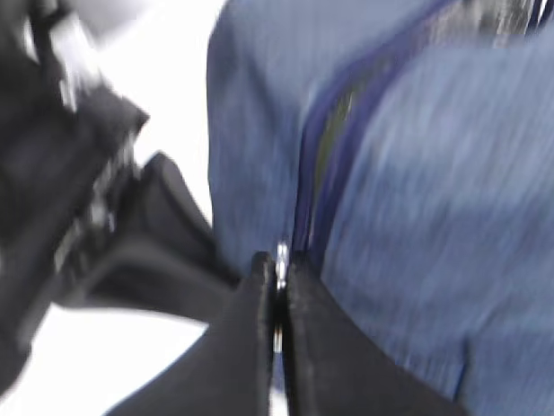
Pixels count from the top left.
(1) From the camera, how far is pixel x=296, y=288? Use centimetres.
Solution: 9.6 centimetres
(2) Say whether pixel x=203, y=393 is located less than 10 centimetres from the camera that shot this. Yes or no?
Solution: Yes
(3) From this vantage point, how far off is pixel x=382, y=385? Use centimetres.
Solution: 6.4 centimetres
(4) how far is it pixel x=382, y=385 to pixel x=203, y=393
Use centimetres.
Solution: 2.5 centimetres
(5) Now find how far pixel x=184, y=119 is from pixel x=329, y=387. Use centimetres.
Solution: 52.3 centimetres
(6) Depth estimate for pixel x=262, y=329, please. Use centimetres.
Solution: 8.2 centimetres
(7) What's the as-the-crow-flies distance from pixel x=262, y=329 to pixel x=324, y=340? Use centimetres.
Solution: 1.2 centimetres
